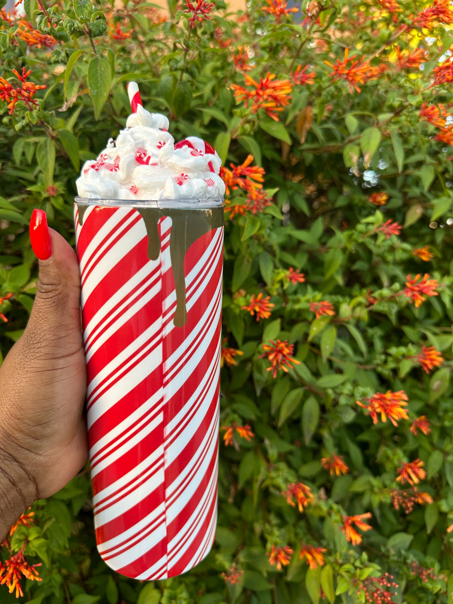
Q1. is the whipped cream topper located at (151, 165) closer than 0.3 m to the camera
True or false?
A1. true

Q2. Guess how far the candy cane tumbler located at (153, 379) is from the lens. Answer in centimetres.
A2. 25.4 cm.

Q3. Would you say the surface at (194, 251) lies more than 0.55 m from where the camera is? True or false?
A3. false

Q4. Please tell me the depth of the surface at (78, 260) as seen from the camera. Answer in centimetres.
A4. Somewhere near 26.9 cm.

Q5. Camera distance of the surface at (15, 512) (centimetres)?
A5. Close to 28.1 cm.

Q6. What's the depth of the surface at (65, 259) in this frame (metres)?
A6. Depth: 0.262 m.

